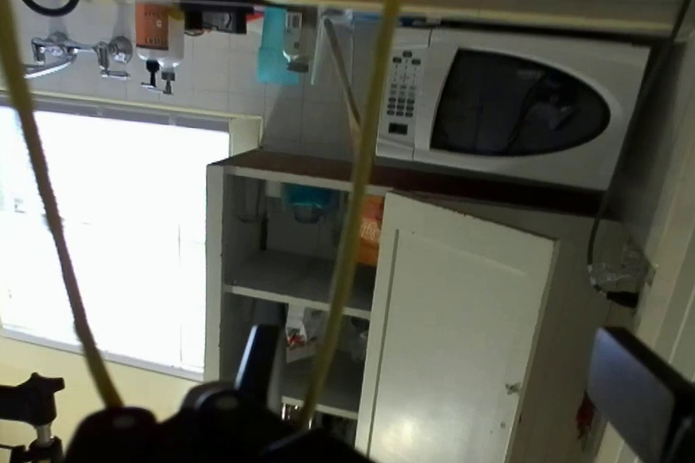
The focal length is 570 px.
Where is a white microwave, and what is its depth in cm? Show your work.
Location: (508, 104)
Edges: (502, 174), (522, 34)
Span in pixels = sqrt((522 - 502)^2 + (174 - 34)^2) = 141 px
Physical span: about 25.0 cm
Distance from the camera = focal length * physical span / span in pixels = 570 * 25.0 / 141 = 101.1 cm
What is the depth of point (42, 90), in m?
1.78
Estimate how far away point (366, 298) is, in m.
1.47
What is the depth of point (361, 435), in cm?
147.7
